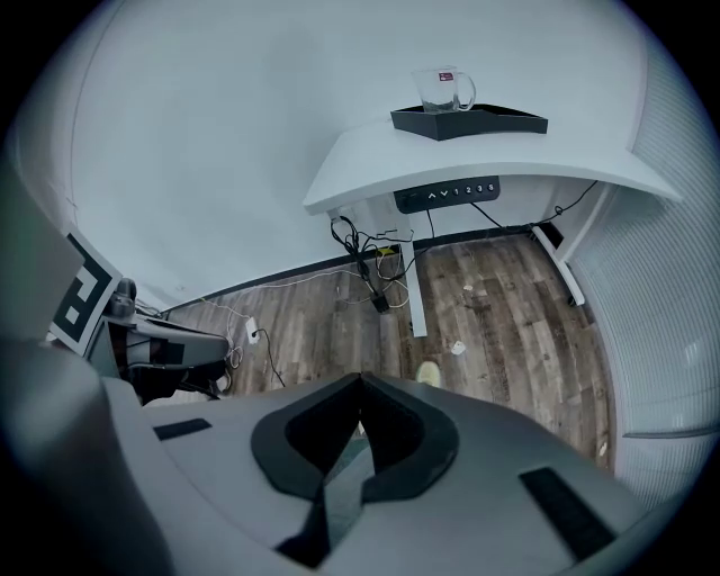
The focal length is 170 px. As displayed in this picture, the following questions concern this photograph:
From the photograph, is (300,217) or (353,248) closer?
(353,248)

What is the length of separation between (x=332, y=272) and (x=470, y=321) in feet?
3.00

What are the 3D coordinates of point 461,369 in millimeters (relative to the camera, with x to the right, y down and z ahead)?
(448, 364, 656)

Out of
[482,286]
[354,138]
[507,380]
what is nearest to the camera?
[354,138]

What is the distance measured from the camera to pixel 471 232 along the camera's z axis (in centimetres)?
92.1

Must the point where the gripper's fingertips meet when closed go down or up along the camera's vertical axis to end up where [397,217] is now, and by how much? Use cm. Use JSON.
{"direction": "up", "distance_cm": 27.7}

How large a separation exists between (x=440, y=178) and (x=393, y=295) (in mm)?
814

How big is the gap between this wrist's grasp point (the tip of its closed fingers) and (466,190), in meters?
0.23

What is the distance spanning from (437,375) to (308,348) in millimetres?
702

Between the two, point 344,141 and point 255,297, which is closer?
point 344,141

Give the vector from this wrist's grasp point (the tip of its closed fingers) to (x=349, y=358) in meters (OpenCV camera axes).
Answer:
(-0.057, 0.312, 0.742)

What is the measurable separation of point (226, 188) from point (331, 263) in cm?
79.8

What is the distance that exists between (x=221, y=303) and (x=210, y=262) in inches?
22.60

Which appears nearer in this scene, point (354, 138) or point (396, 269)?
point (354, 138)

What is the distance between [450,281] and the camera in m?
0.89

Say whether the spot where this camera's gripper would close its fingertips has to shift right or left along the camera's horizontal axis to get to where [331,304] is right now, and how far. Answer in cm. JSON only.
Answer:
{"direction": "left", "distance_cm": 18.4}

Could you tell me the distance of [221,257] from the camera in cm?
112.5

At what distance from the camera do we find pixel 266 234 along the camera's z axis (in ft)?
3.19

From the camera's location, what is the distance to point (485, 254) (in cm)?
89.4

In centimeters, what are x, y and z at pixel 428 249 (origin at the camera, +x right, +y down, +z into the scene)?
(43.1, -25.4, 104.8)

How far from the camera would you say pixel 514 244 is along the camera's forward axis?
85.3 centimetres

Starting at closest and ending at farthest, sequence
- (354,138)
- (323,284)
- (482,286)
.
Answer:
(354,138) → (482,286) → (323,284)

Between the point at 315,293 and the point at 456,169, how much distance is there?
1099 mm

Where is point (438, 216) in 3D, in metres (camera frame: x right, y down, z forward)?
(0.423, -0.397, 0.854)

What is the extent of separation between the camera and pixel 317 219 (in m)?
0.89

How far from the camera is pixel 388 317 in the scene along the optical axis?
0.90m

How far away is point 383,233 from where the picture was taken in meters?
0.96
